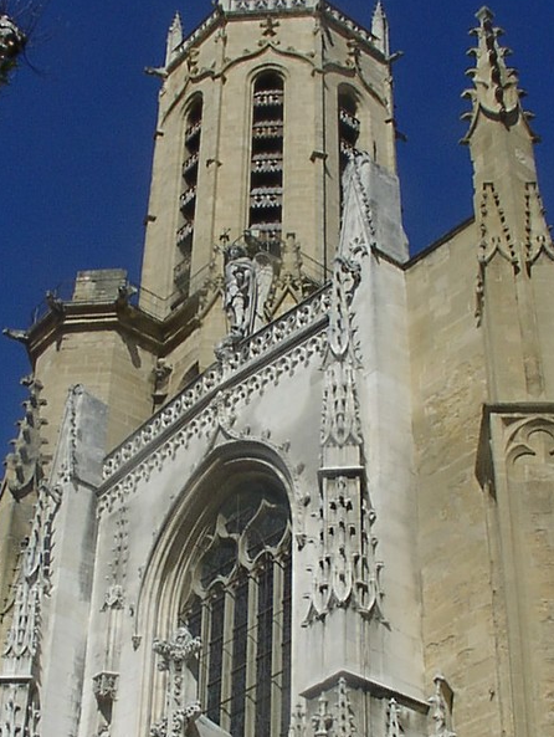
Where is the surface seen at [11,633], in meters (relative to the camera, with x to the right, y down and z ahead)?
(-3.32, 3.31, 18.45)

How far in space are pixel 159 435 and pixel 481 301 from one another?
6.18m

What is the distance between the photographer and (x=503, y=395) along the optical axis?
1371 centimetres

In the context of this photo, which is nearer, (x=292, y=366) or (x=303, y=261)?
(x=292, y=366)

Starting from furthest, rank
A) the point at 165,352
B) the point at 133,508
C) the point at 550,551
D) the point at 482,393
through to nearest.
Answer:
the point at 165,352, the point at 133,508, the point at 482,393, the point at 550,551

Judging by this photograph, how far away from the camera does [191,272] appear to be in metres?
26.8

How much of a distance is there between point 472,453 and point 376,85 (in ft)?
57.8

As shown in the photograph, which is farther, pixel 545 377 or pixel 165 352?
pixel 165 352

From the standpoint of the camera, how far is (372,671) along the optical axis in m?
13.6

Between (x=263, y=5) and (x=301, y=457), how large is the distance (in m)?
17.3

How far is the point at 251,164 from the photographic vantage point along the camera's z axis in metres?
28.7

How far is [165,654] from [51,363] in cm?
903

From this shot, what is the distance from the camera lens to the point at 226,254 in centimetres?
2135

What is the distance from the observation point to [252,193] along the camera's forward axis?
28.2 meters

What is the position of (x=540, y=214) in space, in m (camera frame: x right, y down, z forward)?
(2.71, -1.58, 15.35)

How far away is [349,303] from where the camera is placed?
55.8 feet

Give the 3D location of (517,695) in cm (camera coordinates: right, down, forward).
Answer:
(195, 264, 1184)

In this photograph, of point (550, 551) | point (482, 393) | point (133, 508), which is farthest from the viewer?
point (133, 508)

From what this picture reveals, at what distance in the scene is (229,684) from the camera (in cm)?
1686

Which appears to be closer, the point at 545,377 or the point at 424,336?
the point at 545,377

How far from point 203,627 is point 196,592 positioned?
1.87ft

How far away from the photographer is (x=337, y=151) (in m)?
29.0

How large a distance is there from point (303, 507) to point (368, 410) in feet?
4.22
